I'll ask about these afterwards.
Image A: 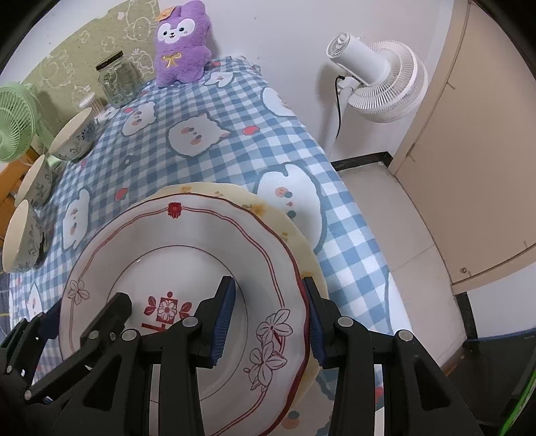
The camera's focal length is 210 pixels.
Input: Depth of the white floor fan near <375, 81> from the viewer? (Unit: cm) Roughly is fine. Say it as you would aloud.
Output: thirty-eight centimetres
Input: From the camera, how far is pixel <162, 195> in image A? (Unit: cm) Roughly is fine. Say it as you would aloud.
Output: fifteen centimetres
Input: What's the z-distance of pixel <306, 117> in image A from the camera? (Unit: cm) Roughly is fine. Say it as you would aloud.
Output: seventy-one centimetres
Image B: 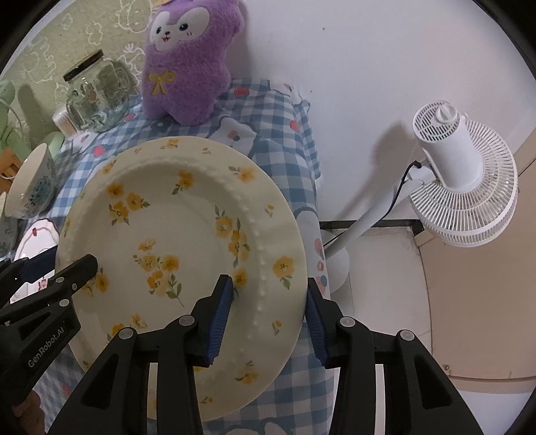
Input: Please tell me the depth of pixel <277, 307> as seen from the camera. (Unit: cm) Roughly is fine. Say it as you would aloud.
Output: ten centimetres
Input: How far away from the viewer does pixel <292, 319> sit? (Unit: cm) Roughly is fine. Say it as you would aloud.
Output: ten centimetres
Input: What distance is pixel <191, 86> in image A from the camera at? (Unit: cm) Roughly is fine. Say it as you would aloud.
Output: thirty-two centimetres
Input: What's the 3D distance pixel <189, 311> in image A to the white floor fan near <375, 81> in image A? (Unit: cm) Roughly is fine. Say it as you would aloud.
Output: sixty-two centimetres
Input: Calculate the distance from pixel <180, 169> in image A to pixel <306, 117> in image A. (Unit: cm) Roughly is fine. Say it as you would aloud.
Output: sixty-six centimetres
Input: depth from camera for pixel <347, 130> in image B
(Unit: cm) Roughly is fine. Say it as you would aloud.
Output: forty-one centimetres
